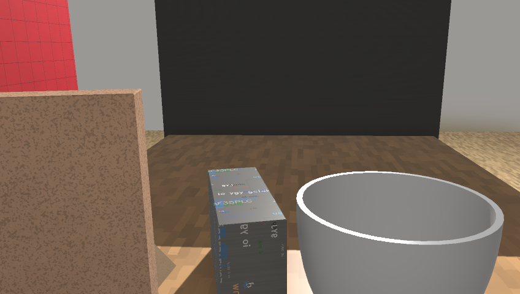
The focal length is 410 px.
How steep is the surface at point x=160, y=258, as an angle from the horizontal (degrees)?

45

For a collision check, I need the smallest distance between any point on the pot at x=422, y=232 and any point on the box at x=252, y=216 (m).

0.011

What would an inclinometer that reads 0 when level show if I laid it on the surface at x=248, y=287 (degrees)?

90

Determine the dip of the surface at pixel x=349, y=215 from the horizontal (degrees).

80

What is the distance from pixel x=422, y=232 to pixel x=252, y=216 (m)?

0.172

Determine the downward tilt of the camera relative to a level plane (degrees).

14

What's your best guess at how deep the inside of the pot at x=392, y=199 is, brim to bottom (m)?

0.093

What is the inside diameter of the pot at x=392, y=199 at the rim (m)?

0.140

